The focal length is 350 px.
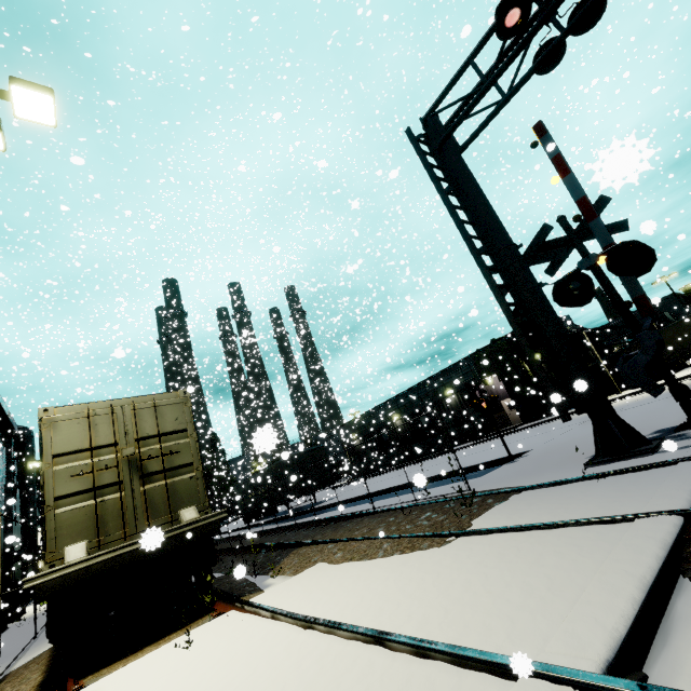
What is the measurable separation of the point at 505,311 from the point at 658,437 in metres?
3.72

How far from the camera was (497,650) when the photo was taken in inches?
87.7

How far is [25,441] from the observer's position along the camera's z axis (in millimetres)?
35531

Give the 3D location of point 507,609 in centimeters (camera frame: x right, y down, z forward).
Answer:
(125, 203, 266)

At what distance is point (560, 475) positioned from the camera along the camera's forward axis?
646 centimetres

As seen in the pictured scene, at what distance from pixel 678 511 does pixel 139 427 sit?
807cm

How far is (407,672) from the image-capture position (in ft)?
7.64

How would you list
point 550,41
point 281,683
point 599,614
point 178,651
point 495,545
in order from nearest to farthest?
point 599,614 < point 281,683 < point 495,545 < point 178,651 < point 550,41

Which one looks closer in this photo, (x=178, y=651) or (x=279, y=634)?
(x=279, y=634)

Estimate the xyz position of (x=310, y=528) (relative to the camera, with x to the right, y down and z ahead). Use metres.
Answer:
(-1.21, 6.30, 11.89)

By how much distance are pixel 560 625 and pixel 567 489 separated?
149 inches

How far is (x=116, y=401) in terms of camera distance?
22.7 feet

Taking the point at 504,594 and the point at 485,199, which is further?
the point at 485,199

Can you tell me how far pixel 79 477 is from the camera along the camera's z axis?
6.08m

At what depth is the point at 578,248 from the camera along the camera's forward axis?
313 inches

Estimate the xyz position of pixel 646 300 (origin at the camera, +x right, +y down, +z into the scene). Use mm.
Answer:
(6167, -919, 7086)

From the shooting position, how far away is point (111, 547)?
5875 millimetres

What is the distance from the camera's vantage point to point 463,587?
3268 mm

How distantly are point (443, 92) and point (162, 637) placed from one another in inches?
485

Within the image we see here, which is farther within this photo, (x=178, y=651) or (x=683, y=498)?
(x=178, y=651)

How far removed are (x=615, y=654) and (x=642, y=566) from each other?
0.92m

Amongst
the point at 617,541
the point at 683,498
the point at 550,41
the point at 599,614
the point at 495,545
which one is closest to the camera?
the point at 599,614

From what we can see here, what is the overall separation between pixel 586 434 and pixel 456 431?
27455 millimetres
